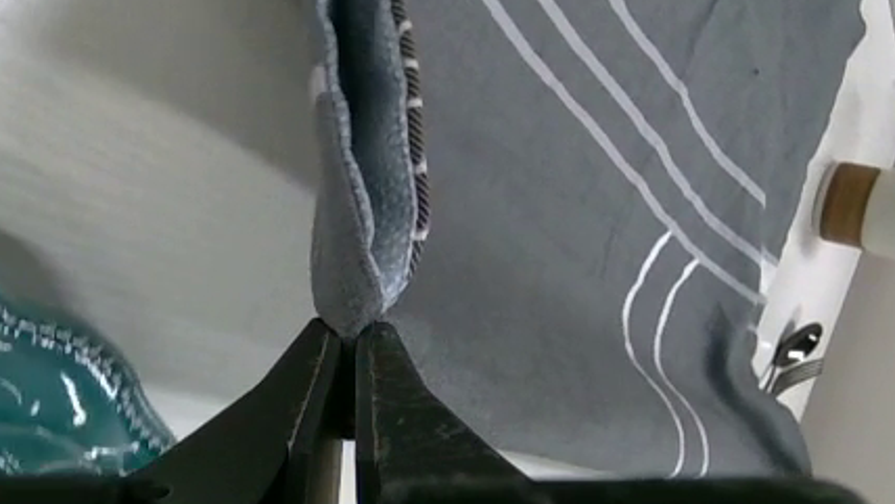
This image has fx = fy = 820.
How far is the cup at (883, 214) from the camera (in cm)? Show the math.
Physical size ≈ 6.9 cm
Endpoints: (878, 256), (889, 169)
Apparent size = sqrt((889 - 878)^2 + (256 - 169)^2) = 88 px
Depth = focal length * physical size / apparent size = 820 * 6.9 / 88 = 64.3 cm
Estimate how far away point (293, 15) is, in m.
0.219
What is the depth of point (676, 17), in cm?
37.2
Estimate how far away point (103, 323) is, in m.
0.200
